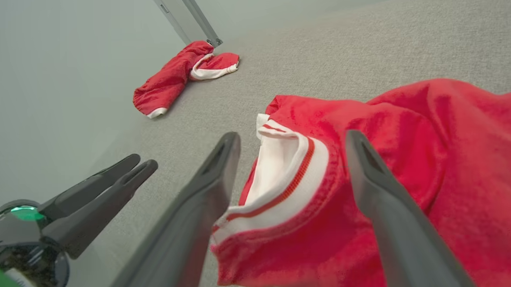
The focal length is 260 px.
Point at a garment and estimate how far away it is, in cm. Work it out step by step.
Location: (196, 65)
Endpoints: (134, 104), (215, 56)
Size in the image = sqrt((215 - 134)**2 + (104 - 56)**2) = 94 px
Real size ~ 16.2 cm
Depth = focal length * real size / size in the image = 260 * 16.2 / 94 = 44.8 cm
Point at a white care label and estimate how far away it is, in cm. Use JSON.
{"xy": [14, 273], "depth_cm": 15.2}
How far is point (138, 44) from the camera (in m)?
0.941
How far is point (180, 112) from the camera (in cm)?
41.0
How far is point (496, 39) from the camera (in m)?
0.218
